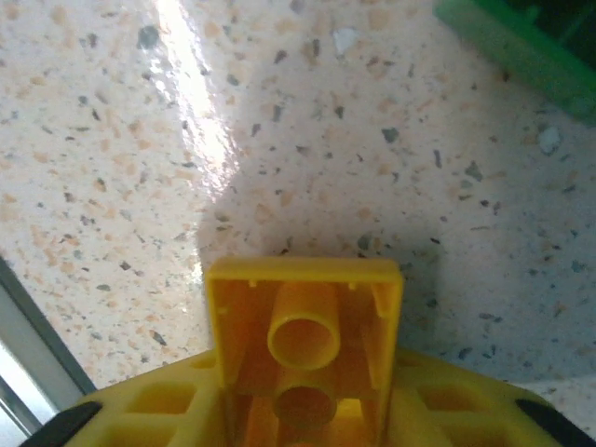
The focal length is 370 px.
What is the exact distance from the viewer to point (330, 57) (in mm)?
64

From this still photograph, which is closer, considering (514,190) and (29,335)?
(514,190)

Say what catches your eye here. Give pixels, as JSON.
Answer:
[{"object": "yellow lego", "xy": [304, 326]}]

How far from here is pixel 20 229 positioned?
88mm

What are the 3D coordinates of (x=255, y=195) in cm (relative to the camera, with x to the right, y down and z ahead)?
(-0.9, -0.7, 7.7)

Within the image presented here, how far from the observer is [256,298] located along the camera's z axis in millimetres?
75

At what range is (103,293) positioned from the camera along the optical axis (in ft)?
0.307

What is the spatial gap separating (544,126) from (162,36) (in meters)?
0.071

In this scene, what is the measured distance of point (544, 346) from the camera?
8.5cm

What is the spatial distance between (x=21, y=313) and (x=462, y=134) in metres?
0.127

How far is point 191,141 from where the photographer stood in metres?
0.074

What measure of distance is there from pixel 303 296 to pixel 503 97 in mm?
50

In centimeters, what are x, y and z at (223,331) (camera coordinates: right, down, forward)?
(-1.3, 1.8, 6.5)

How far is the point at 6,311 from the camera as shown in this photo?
0.342 ft

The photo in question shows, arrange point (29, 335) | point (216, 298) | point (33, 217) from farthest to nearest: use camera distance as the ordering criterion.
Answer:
point (29, 335) > point (33, 217) > point (216, 298)

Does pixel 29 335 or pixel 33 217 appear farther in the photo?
pixel 29 335

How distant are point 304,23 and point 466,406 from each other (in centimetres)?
7.7

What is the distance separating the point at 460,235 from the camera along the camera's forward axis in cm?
7.5
